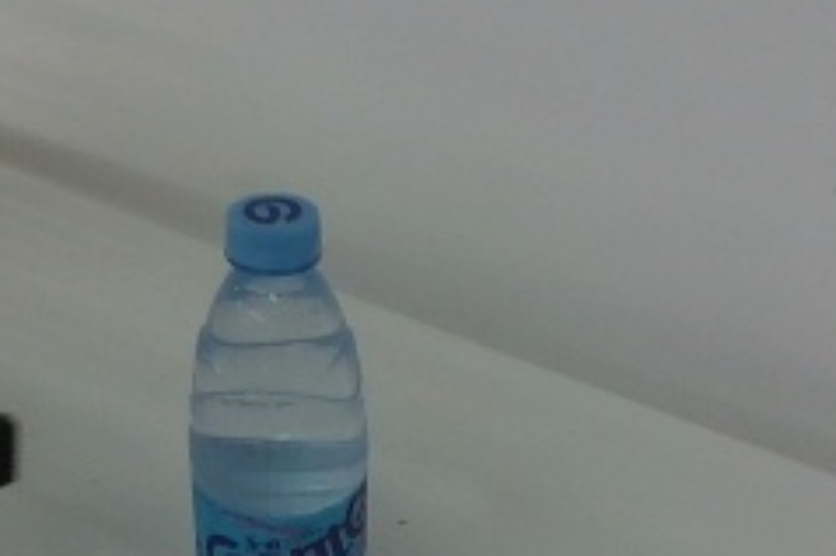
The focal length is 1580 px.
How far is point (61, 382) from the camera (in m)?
0.74
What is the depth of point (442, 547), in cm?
65.0
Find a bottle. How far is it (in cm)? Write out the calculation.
Pixel: (278, 414)
Endpoints: (194, 412), (362, 412)
Size in the image = 362 − 194 = 168 px
Actual size ≈ 5.9 cm
Depth = focal length × actual size ÷ size in the image = 1580 × 5.9 ÷ 168 = 55.5 cm
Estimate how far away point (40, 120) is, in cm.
94.7
